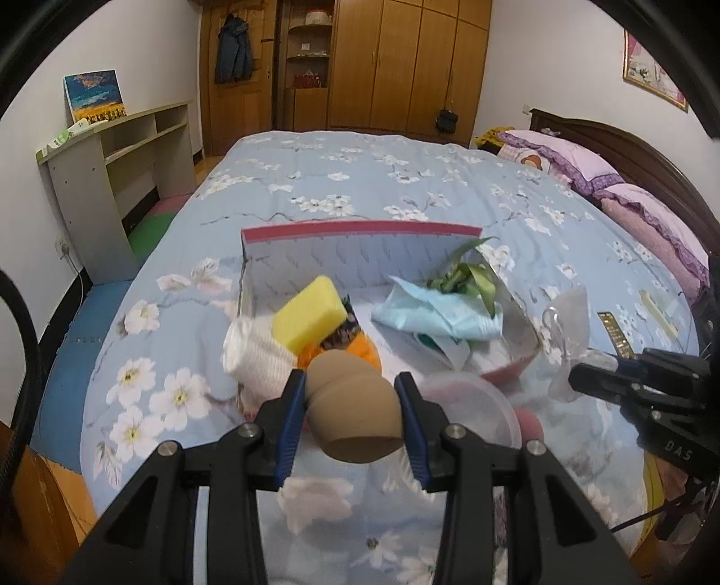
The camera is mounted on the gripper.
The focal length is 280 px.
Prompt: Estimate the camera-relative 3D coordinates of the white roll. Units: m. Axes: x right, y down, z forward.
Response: (-0.064, 0.033, 0.183)

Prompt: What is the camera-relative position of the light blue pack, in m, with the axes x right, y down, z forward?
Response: (0.084, 0.007, 0.238)

